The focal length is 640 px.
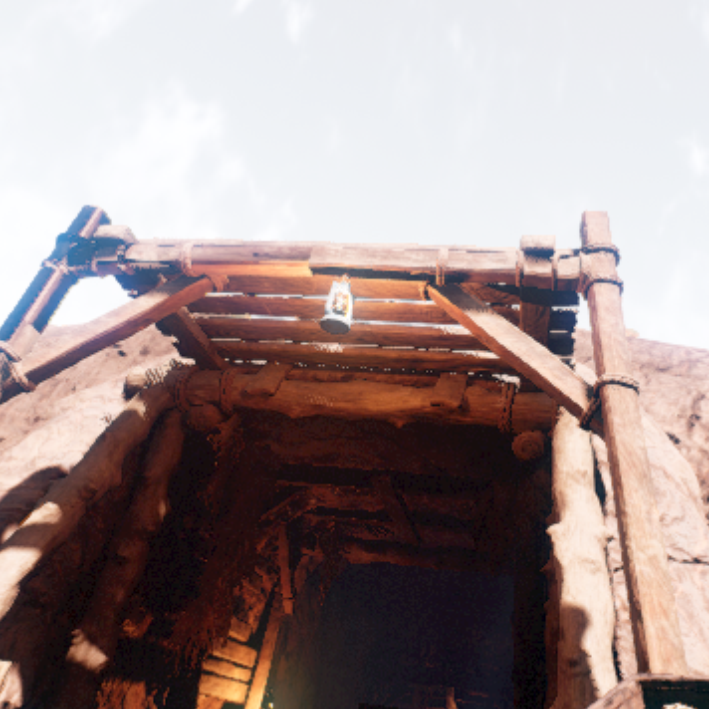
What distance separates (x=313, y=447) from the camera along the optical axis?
9.29m

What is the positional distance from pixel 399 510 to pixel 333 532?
2.00 metres

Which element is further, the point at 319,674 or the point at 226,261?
the point at 319,674

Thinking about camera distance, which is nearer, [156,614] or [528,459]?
[528,459]

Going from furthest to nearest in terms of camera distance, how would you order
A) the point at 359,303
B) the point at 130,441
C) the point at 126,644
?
the point at 126,644, the point at 130,441, the point at 359,303

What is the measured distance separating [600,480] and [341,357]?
307cm

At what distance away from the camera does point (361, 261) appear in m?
5.27

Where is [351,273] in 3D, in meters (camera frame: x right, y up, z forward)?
(0.00, 0.68, 5.36)

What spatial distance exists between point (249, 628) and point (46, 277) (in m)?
6.94

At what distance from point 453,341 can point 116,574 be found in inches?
167

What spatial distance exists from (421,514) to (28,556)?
23.4 ft

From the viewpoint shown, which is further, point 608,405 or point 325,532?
point 325,532

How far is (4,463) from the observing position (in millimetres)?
7072

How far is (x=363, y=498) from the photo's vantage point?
36.8 feet

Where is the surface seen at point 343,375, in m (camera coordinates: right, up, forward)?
(-0.09, -0.24, 7.69)

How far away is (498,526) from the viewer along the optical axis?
7.82 m

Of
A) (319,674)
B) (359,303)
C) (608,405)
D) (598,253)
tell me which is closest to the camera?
(608,405)

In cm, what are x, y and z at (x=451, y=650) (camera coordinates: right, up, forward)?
(287, -845, 1860)

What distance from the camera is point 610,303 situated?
14.9 ft

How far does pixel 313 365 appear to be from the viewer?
7.90m

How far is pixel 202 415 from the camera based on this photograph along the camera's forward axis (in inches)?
305

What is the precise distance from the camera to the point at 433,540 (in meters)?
12.8

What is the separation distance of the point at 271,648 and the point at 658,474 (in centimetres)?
744
